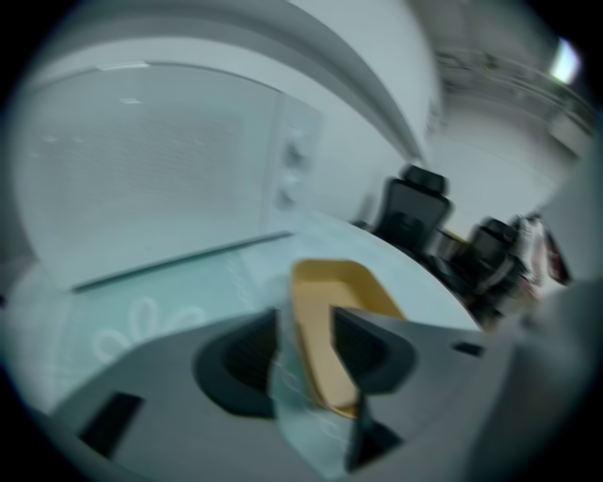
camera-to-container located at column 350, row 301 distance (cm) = 18
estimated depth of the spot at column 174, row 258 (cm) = 16
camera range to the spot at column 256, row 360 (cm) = 7
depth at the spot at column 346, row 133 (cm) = 68
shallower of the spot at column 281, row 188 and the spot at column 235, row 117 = spot at column 235, row 117
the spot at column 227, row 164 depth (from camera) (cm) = 15
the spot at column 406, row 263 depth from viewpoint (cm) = 32
